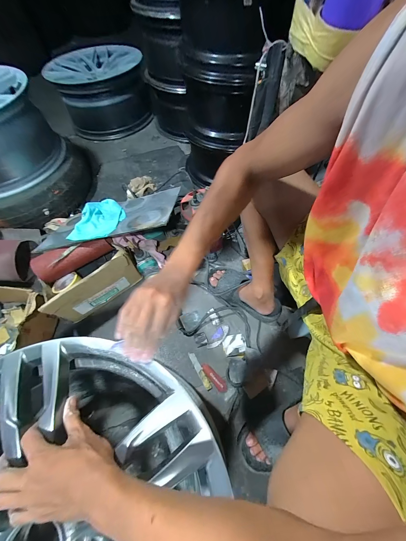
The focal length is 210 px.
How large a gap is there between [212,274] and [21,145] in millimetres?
840

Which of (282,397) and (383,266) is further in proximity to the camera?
(282,397)

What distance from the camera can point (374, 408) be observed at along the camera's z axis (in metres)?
0.283

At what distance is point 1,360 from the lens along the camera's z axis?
0.343 meters

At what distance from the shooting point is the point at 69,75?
118.8cm

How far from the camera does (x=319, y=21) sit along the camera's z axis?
31.7 cm

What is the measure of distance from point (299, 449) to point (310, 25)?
60.4 centimetres

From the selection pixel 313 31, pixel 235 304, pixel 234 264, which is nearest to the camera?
pixel 313 31

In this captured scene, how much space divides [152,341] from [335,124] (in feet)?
1.156

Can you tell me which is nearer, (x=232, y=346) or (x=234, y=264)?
(x=232, y=346)

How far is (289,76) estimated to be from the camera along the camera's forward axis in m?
0.409

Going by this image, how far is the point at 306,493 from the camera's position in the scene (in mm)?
202

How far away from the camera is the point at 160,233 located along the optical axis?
854 mm

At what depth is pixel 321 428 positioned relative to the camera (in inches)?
10.93

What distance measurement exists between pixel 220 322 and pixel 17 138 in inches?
38.03

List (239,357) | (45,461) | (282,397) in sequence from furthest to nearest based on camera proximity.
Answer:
(239,357) → (282,397) → (45,461)

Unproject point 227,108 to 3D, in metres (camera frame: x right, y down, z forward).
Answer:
(0.085, -0.560, 0.741)

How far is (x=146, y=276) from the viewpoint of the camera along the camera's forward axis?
2.472 feet

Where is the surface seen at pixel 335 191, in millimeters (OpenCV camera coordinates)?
(157, -94, 255)

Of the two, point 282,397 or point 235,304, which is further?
point 235,304

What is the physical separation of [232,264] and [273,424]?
0.505m

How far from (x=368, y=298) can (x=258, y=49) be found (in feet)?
2.431

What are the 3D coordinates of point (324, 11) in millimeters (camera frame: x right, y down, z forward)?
(174, -371, 308)
